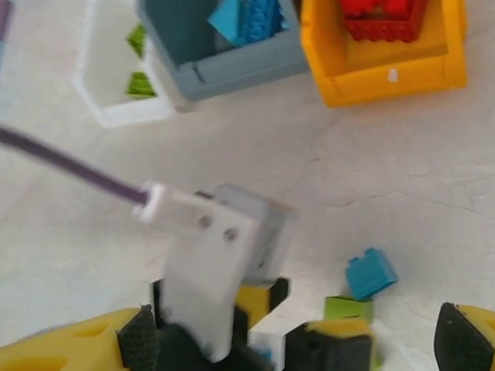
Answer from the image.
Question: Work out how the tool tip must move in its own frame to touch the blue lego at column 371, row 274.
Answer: 62 mm right, 146 mm down, 191 mm forward.

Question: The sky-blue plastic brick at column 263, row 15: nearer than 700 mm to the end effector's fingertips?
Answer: Yes.

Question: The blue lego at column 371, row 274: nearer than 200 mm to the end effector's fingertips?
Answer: No.

